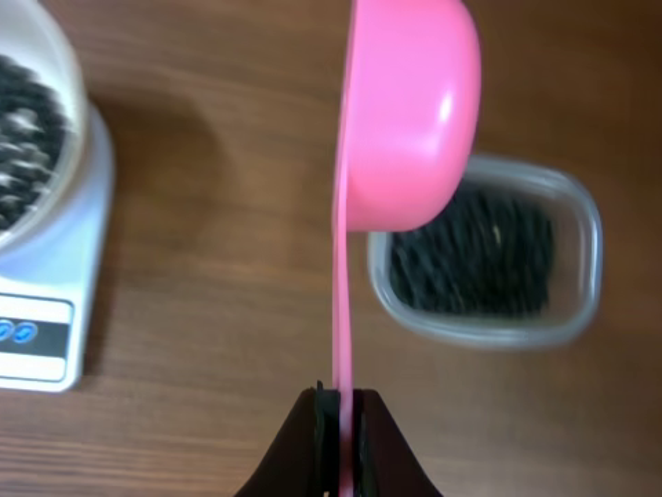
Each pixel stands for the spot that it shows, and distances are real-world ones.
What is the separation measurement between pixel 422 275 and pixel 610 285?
0.204 metres

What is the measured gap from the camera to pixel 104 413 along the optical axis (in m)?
0.316

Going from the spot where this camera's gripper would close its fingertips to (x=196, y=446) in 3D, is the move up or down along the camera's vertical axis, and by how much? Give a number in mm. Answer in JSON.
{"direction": "down", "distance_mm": 108}

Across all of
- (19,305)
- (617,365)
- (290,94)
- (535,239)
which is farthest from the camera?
(617,365)

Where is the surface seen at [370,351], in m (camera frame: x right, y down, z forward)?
(0.031, 0.080, 0.347)

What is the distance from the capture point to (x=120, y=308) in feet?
1.061

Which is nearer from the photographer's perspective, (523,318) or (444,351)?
(523,318)

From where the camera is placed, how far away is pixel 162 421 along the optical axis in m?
0.321

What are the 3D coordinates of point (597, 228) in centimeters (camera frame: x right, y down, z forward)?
(18.5, -1.4, 30.3)

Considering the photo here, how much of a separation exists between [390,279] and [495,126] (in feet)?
0.615

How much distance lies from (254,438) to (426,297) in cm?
16.4

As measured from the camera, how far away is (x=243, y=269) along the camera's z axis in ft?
1.109

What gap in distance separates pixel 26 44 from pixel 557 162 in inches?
15.83

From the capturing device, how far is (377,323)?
350 millimetres

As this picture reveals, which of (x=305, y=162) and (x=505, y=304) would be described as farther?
(x=305, y=162)

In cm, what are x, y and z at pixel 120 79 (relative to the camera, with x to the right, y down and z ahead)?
(-15.7, -12.6, 33.6)

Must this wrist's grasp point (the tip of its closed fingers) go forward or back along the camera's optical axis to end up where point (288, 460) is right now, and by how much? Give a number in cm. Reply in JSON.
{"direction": "back", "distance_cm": 3.1}

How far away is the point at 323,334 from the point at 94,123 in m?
0.221

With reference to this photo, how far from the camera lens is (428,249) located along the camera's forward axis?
29.8cm

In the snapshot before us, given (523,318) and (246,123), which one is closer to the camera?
(523,318)

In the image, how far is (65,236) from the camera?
29.9cm

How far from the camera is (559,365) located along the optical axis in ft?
1.213

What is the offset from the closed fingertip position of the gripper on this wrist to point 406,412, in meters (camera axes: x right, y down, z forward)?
(0.057, 0.093, 0.253)

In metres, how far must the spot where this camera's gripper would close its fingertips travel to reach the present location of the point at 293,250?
0.254

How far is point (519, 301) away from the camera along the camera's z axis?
326mm

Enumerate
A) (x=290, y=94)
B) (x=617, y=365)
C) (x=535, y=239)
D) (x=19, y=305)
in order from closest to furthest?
1. (x=19, y=305)
2. (x=535, y=239)
3. (x=290, y=94)
4. (x=617, y=365)

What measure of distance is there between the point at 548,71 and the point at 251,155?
272 millimetres
